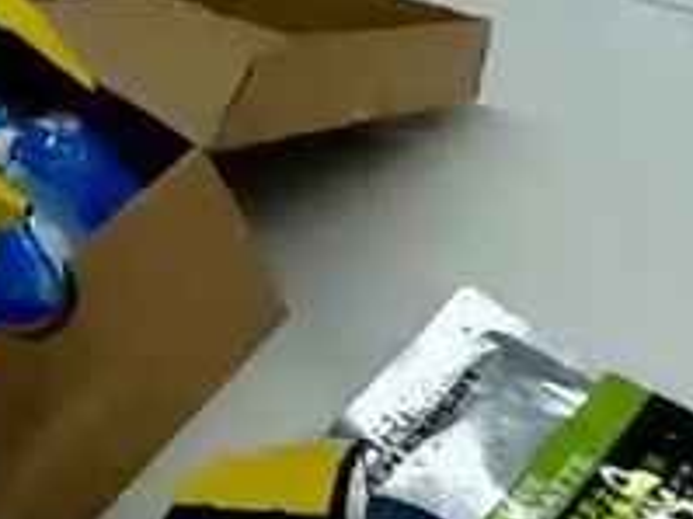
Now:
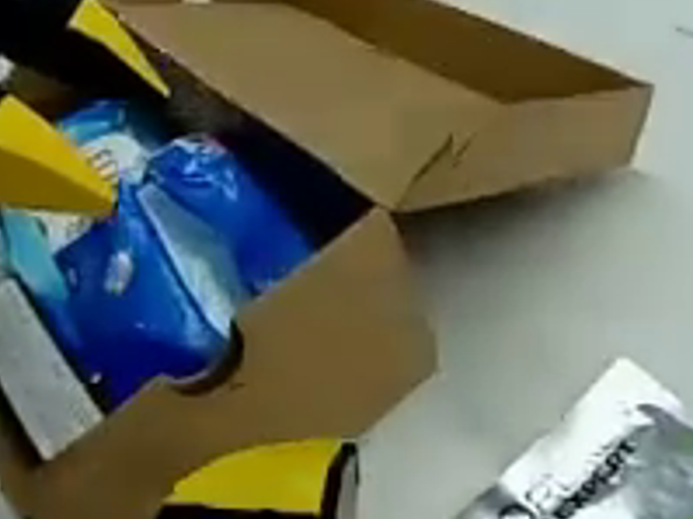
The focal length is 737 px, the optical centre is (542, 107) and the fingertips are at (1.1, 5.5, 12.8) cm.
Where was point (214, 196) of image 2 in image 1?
[67, 164]
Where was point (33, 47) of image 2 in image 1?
out of view
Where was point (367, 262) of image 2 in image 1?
[193, 203]
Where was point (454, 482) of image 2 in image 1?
[297, 421]
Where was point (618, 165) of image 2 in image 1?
[463, 101]
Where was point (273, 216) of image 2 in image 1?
[116, 175]
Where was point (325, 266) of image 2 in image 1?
[147, 205]
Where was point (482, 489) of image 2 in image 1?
[327, 426]
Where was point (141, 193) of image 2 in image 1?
[7, 172]
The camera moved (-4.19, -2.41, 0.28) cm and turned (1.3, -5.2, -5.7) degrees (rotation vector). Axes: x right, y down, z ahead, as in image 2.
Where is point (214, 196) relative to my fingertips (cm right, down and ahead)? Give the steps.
Match in image 1: (67, 164)
Lens distortion: too large to triangulate
Estimated depth ≈ 26.3 cm
Right of the camera ≈ -12.6 cm
Down from the camera ≈ 3.4 cm
From the fingertips = (right, down, depth) − fingertips = (-12.6, 3.4, 26.3) − (1.1, 5.5, 12.8) = (-13.7, -2.1, 13.5) cm
Would closing now pinch that exact spot? no
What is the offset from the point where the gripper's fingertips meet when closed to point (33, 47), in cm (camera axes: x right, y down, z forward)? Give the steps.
Match in image 1: out of view, so can't triangulate
Estimated depth ≈ 20.7 cm
Right of the camera ≈ -17.3 cm
Down from the camera ≈ -2.1 cm
From the fingertips = (right, down, depth) − fingertips = (-17.3, -2.1, 20.7) − (1.1, 5.5, 12.8) = (-18.4, -7.6, 7.9) cm
Would closing now pinch that exact spot? no
